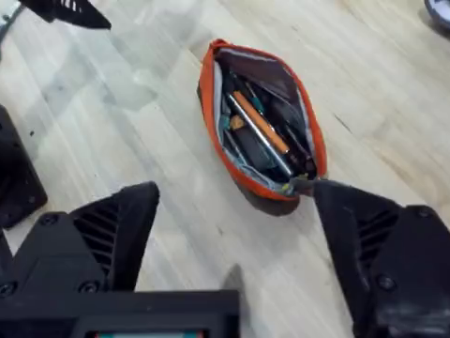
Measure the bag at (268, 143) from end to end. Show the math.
Real size ≈ 19.1 cm
Edge pixels: (232, 44), (289, 199)
Apparent size = sqrt((289 - 232)^2 + (199 - 44)^2) = 165 px
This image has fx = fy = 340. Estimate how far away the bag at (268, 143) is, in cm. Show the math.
Distance from the camera = focal length * real size / apparent size = 340 * 19.1 / 165 = 39.4 cm
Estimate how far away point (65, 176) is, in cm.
48.1
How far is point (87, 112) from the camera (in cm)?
51.8
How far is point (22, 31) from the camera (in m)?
0.608
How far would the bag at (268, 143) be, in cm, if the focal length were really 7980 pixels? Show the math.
Distance from the camera = focal length * real size / apparent size = 7980 * 19.1 / 165 = 923.7 cm
